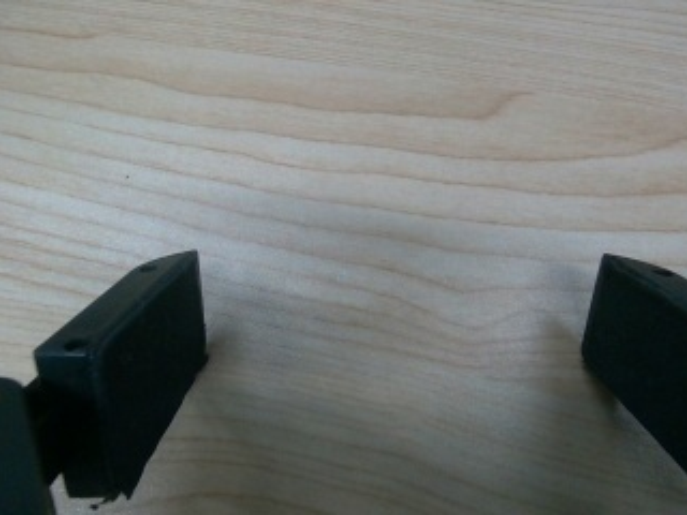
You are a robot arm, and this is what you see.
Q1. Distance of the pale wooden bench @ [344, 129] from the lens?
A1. 0.129 m

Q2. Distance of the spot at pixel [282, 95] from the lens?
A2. 0.136 m

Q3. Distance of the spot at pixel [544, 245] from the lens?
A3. 0.111 m

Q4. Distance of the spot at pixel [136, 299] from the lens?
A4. 0.069 m

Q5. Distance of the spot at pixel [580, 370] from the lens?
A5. 0.098 m

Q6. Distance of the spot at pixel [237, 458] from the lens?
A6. 0.091 m

